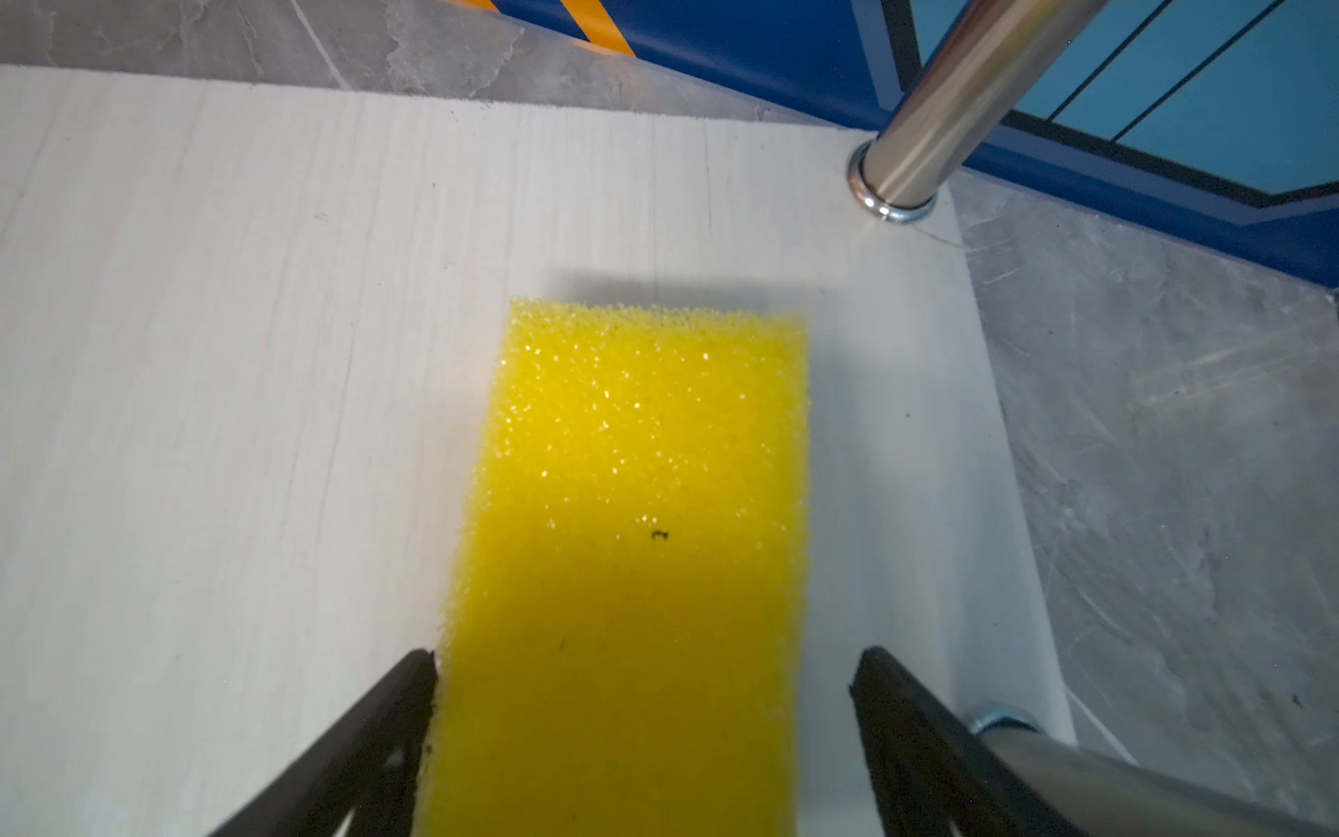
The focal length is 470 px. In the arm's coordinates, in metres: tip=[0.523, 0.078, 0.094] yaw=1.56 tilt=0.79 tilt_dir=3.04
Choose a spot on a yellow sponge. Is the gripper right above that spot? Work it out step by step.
Yellow sponge: at (616, 716)
Going straight down, the gripper lands at: (648, 674)
Error right in the image ≈ -0.007 m
Error up in the image ≈ -0.003 m
Image right, in the arm's axes = (cos(yaw), sin(yaw)) = (cos(1.56), sin(1.56)) = (0.011, 1.000)
Image up, in the arm's axes = (-sin(yaw), cos(yaw)) = (-1.000, 0.011)
Move = error right · image right + error up · image up = -0.007 · (0.011, 1.000) + (-0.003) · (-1.000, 0.011) = (0.003, -0.007) m
Goal = tip + move = (0.523, 0.078) + (0.003, -0.007) = (0.526, 0.071) m
Length of the move = √(0.003² + (-0.007)²) = 0.008 m
Lined up (within 0.02 m)? 0.008 < 0.02, so yes
